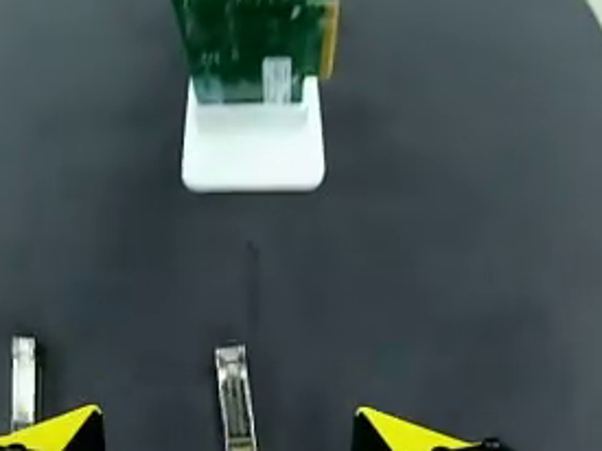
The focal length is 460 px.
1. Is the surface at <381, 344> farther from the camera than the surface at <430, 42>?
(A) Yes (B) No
B
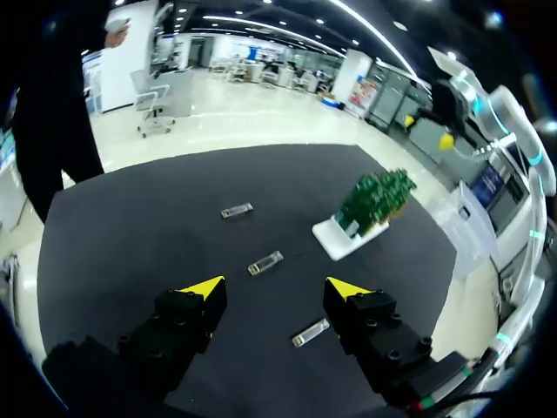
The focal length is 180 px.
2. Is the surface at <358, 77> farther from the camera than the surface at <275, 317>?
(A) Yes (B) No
A
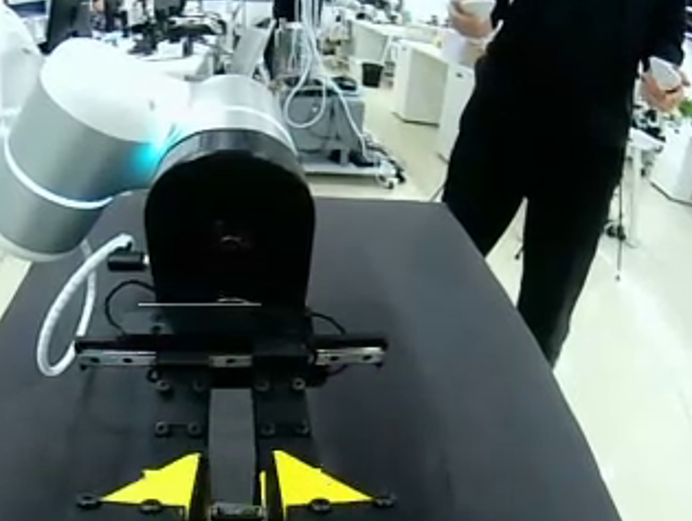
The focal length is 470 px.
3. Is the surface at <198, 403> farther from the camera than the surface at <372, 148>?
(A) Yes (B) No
B
